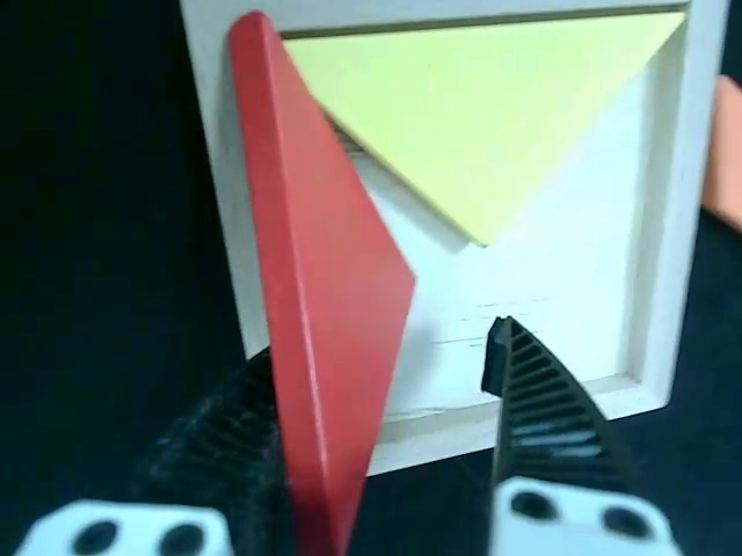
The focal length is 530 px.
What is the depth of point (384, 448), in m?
0.153
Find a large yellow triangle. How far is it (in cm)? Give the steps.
Position in the image: (467, 110)
Edge pixels: (484, 26), (499, 228)
Span in the image = sqrt((499 - 484)^2 + (228 - 26)^2) = 203 px
True span ≈ 4.7 cm
Distance = focal length * true span / span in the image = 530 * 4.7 / 203 = 12.3 cm
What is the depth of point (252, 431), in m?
0.094
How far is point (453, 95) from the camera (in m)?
0.120
